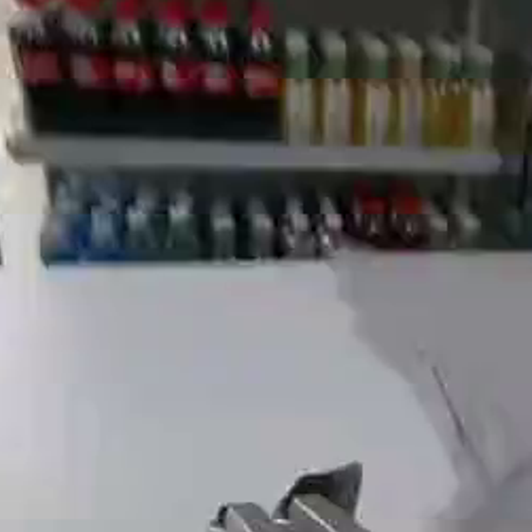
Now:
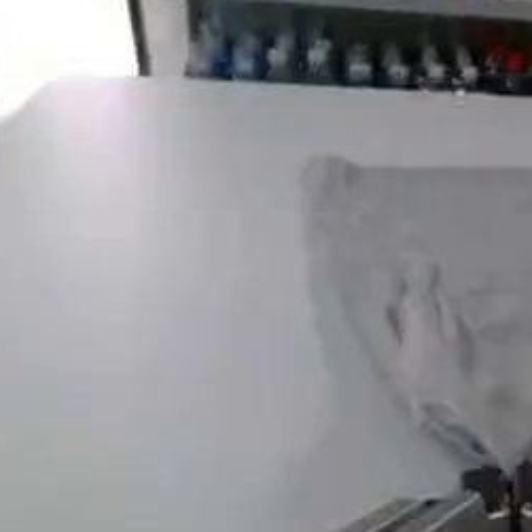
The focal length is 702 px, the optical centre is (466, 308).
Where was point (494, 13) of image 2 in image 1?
[357, 166]
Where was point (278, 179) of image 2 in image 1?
[89, 376]
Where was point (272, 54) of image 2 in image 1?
[132, 214]
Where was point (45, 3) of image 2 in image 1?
out of view
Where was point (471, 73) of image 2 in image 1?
[336, 221]
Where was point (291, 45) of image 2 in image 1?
[153, 204]
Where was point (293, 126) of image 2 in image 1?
[115, 313]
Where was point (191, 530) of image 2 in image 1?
out of view
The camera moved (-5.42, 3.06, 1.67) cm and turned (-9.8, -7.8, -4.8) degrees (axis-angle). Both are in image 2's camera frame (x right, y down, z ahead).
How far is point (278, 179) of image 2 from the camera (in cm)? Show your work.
Match in image 1: (89, 376)
Lens distortion: small
Without the rotation = (89, 376) rotated by (9.8, 7.8, 4.8) degrees = (205, 229)
Disparity in x = 205 - 278 = -73 px
Pixels from centre = 205 - 466 = -261 px
Depth = (focal length * move right - pixels from centre * move ahead) / disparity = (702 * (-5.42) - (-261) * 1.67) / (-73) = (-3804.84 - (-435.87)) / (-73) = -3368.97 / (-73) = 46.2 cm
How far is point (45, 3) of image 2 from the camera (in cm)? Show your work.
Match in image 1: out of view, so can't triangulate
Depth by eye: about 172.8 cm
